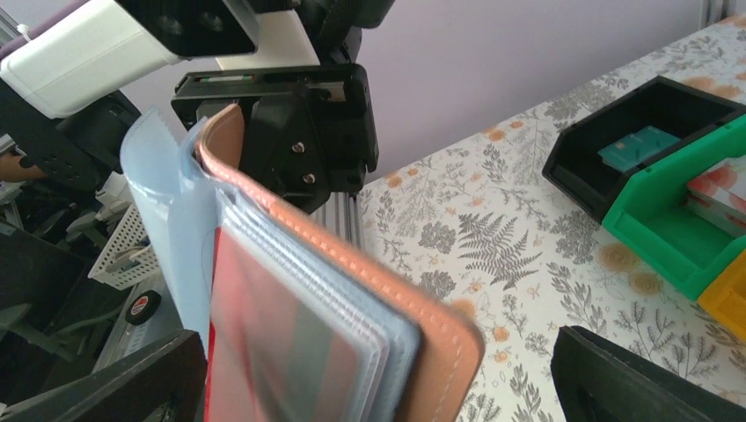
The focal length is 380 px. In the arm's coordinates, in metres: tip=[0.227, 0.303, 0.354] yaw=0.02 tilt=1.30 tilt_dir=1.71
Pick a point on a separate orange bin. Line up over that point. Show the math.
Separate orange bin: pixel (721, 301)
Spot straight below the gripper: (382, 348)
Error right in the image ≈ 0.189 m
Error up in the image ≈ 0.146 m
Image right, in the arm's axes = (cos(yaw), sin(yaw)) = (cos(0.02), sin(0.02)) = (1.000, 0.020)
Image up, in the arm's axes = (-sin(yaw), cos(yaw)) = (-0.020, 1.000)
Move = error right * image right + error up * image up = 0.189 * (1.000, 0.020) + 0.146 * (-0.020, 1.000) = (0.186, 0.150) m
Goal = tip + move = (0.227, 0.303) + (0.186, 0.150) = (0.413, 0.453) m
Length of the move = sqrt(0.186^2 + 0.150^2) = 0.239 m
Lined up to begin with (within 0.02 m)? 0.239 >= 0.02, so no
